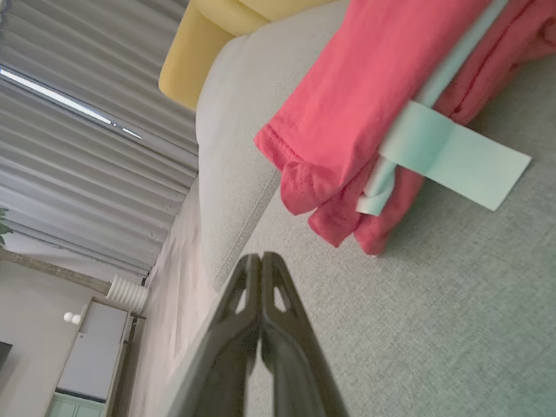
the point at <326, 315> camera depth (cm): 22
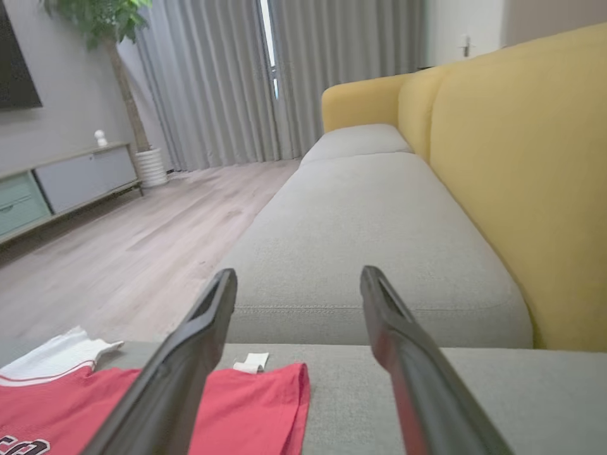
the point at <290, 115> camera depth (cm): 346
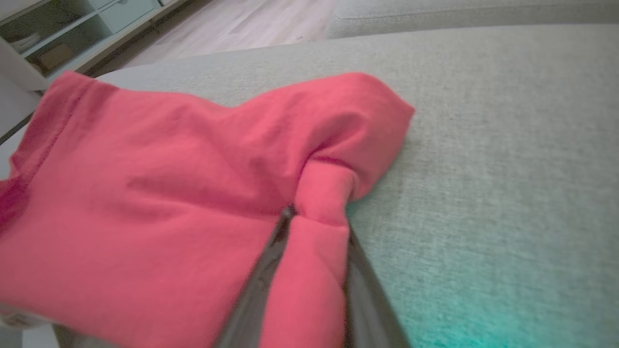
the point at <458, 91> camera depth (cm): 13
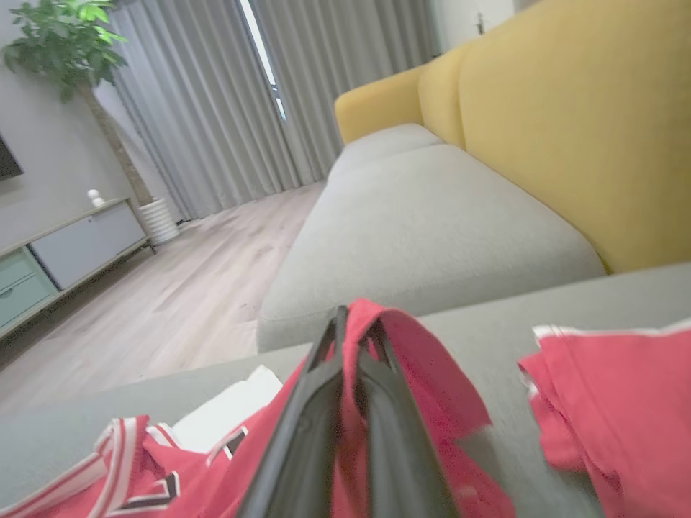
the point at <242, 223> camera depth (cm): 295
